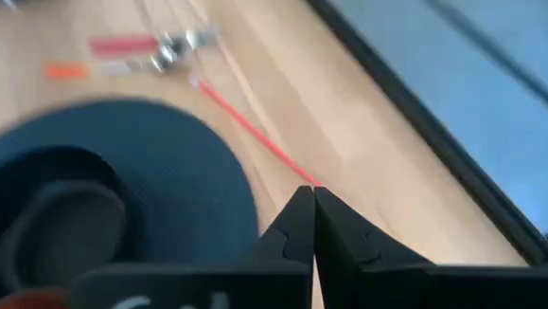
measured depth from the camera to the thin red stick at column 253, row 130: 15.7 inches.
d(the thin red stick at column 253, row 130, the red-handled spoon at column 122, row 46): 10.7 inches.
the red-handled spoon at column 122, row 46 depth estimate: 19.2 inches.
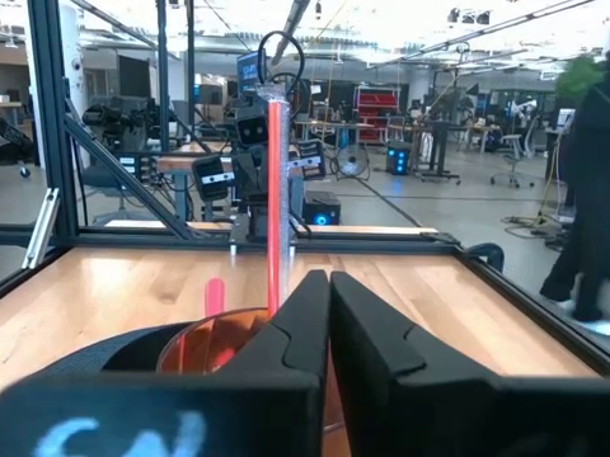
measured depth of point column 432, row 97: 178.7 inches.
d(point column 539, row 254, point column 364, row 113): 88.6 inches.
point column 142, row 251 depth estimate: 29.0 inches.
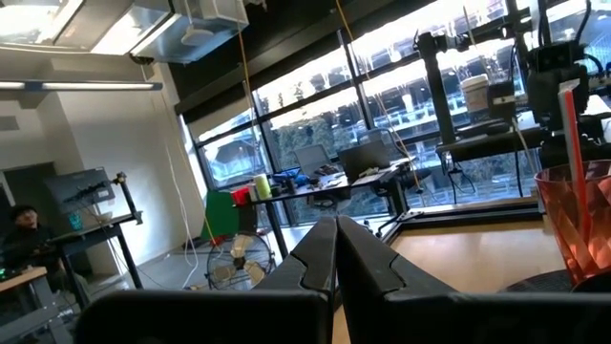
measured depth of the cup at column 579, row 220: 14.4 inches.
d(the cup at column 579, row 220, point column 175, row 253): 207.9 inches.
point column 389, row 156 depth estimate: 104.1 inches.
